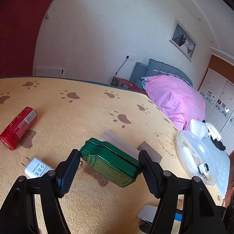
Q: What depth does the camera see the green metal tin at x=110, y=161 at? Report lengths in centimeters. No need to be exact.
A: It's roughly 10 cm from the lens.
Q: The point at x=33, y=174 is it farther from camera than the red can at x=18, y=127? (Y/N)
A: N
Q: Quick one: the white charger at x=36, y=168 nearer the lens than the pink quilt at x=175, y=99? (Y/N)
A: Y
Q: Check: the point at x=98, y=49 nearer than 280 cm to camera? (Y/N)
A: Y
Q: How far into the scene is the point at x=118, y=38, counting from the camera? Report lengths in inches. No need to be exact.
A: It's 53 in away.
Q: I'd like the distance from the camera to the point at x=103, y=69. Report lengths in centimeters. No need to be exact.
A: The depth is 158 cm.
